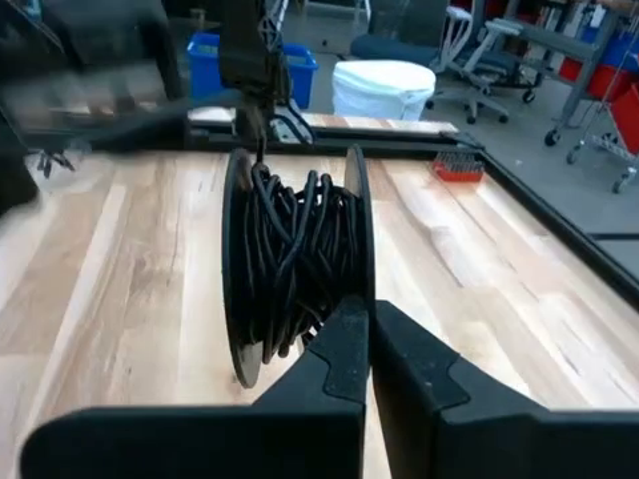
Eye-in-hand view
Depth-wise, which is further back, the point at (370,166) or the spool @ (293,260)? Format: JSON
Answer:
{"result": "point at (370,166)"}
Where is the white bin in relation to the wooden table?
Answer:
The white bin is on the floor beyond the far edge of the table.
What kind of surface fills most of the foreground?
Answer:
A light wooden tabletop
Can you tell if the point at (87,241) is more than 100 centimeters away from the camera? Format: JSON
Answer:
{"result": false}
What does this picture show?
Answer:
A robot gripper's dark fingers are at a spool wound with black cable, which is upright over a wooden tabletop in a workshop-like room.
